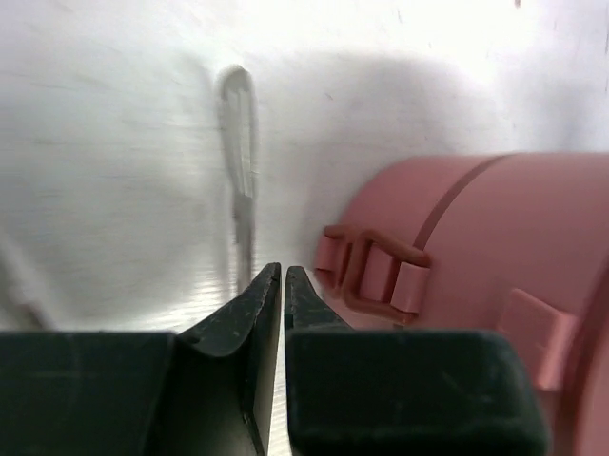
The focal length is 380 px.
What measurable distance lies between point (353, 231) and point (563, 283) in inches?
3.67

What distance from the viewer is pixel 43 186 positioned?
151 mm

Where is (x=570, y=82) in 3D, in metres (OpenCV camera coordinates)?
(0.208, -0.114, 0.282)

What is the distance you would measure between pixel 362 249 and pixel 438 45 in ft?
0.47

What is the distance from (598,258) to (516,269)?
0.02 metres

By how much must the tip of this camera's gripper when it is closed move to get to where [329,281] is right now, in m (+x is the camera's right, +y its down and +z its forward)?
(0.022, 0.009, 0.045)

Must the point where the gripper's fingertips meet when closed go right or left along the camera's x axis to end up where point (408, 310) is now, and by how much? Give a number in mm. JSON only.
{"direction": "right", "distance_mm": 47}

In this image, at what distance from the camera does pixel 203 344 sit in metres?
0.07

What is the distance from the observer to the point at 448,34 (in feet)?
0.74

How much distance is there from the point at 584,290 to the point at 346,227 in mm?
106

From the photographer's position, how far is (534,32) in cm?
25.7

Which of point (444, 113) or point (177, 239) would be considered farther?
point (444, 113)

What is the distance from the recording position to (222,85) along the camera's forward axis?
174mm

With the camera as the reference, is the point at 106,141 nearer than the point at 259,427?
No

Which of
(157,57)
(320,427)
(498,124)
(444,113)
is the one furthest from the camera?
(498,124)

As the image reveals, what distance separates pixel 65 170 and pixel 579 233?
0.18m

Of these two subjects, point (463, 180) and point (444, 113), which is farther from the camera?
point (444, 113)

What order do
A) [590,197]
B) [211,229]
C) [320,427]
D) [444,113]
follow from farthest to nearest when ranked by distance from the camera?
1. [444,113]
2. [211,229]
3. [590,197]
4. [320,427]

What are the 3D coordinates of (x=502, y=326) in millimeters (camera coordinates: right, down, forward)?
(59, 27, 106)

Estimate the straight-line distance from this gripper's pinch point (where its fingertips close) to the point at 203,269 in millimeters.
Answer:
55

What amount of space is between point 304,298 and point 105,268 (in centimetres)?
10.7

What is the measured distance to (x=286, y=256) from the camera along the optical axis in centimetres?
20.3

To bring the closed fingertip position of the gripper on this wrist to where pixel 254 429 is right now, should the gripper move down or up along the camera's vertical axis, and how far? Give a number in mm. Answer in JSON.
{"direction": "down", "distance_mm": 21}

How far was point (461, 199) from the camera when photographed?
14.4 centimetres

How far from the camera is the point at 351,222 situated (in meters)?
0.20

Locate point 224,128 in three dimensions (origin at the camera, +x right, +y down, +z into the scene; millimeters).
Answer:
(-35, -49, 178)

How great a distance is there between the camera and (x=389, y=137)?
0.22 metres
